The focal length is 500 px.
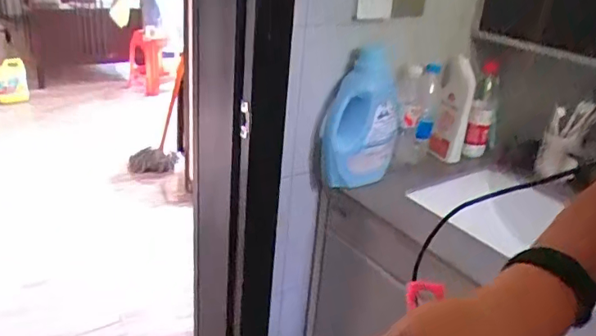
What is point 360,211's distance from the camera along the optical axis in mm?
1090

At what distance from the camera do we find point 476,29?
1.202 meters

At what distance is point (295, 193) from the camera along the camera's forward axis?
3.622 ft

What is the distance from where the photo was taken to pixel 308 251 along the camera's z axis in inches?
47.83

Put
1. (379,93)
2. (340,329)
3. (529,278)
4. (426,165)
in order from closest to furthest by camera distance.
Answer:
(529,278) < (379,93) < (426,165) < (340,329)

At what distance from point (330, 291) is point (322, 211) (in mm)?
297

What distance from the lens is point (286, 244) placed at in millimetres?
1177

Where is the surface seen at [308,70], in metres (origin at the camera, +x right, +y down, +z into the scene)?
(0.020, -0.192, 0.980)

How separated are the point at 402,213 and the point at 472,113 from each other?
399 millimetres

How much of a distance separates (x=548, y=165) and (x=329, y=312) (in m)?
0.632

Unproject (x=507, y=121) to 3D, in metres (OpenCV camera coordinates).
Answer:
(0.528, -0.116, 1.258)

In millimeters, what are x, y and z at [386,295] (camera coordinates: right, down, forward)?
(193, 280, 1100)

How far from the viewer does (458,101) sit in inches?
46.73

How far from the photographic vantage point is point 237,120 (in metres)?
1.015

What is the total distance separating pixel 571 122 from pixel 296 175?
625 mm

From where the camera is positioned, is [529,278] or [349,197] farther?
[349,197]

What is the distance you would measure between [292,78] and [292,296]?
58.7 cm

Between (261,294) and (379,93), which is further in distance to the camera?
(261,294)

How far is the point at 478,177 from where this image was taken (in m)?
1.166

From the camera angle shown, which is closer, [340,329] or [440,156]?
[440,156]

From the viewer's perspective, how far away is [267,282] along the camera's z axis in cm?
121.8

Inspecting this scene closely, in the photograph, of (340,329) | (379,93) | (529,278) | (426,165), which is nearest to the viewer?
(529,278)

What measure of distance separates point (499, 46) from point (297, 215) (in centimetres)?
65.9
